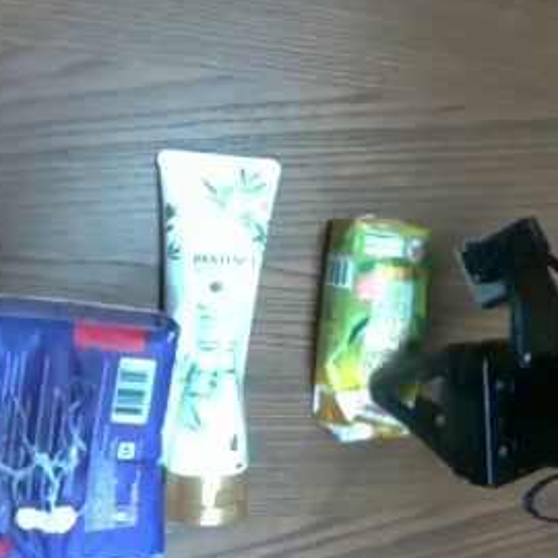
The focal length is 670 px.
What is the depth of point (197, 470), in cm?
36.9
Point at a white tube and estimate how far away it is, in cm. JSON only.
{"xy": [211, 329], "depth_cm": 38.1}
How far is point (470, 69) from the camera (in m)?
0.494
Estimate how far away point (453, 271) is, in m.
0.476
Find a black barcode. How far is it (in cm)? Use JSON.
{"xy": [139, 395], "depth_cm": 35.1}
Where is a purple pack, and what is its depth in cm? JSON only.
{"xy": [52, 455], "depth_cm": 32.9}
